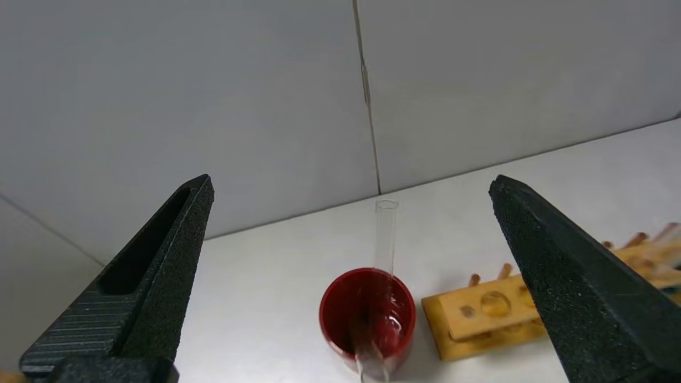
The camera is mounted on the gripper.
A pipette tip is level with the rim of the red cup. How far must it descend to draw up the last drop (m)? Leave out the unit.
0.08
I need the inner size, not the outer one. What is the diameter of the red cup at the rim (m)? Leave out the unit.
0.07
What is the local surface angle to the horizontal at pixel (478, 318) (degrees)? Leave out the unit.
5
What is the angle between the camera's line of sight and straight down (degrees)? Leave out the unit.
39
